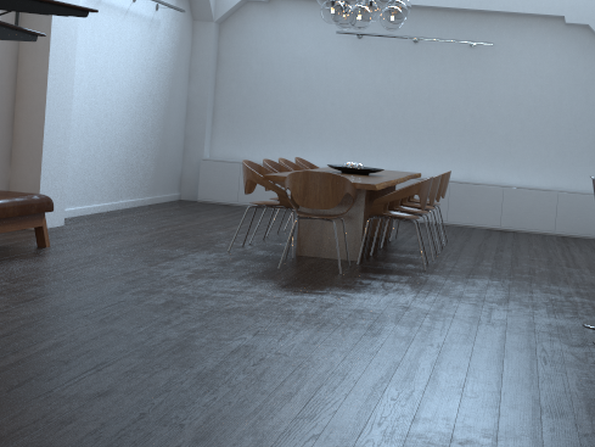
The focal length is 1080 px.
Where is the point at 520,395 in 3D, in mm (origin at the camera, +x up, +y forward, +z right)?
(-819, 5097, 1060)

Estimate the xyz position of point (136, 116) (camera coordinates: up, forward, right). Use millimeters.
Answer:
(1332, 13613, -1975)

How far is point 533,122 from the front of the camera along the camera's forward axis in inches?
583

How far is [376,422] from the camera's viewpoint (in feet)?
14.7

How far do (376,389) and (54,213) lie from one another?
645cm

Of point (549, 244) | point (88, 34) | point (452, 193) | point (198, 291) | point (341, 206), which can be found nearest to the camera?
point (198, 291)

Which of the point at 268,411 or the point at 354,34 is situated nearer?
the point at 268,411

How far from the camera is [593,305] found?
820 centimetres

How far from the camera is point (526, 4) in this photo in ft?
47.3

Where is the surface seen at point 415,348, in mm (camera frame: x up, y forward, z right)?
(-702, 6044, 662)

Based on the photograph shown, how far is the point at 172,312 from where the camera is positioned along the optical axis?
263 inches

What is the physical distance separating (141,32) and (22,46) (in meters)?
3.22

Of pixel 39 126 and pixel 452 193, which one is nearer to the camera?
pixel 39 126

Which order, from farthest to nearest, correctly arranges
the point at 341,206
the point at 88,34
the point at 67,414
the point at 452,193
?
the point at 452,193, the point at 88,34, the point at 341,206, the point at 67,414

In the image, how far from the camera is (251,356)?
5584mm

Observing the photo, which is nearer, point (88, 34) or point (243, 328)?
point (243, 328)

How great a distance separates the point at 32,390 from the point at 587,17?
11.4 m

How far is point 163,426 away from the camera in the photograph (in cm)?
423

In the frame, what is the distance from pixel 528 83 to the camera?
14793 millimetres

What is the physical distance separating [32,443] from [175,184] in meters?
11.6

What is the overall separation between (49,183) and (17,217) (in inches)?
73.6

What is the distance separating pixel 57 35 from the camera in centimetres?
1047

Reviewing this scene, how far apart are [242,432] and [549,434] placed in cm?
128
